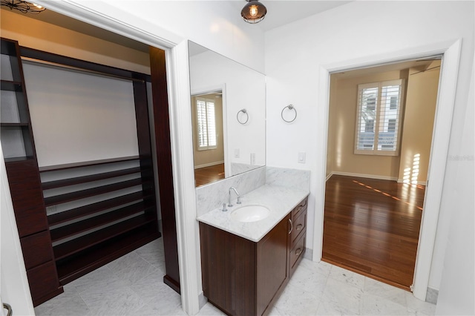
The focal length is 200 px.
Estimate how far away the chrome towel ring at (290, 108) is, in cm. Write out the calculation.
Opposite edges: (289, 104), (289, 123)
Physical size ≈ 21.2 cm
Size in the image = 123 − 104 = 19 px
Depth = focal length × physical size / size in the image = 200 × 21.2 / 19 = 223.2 cm
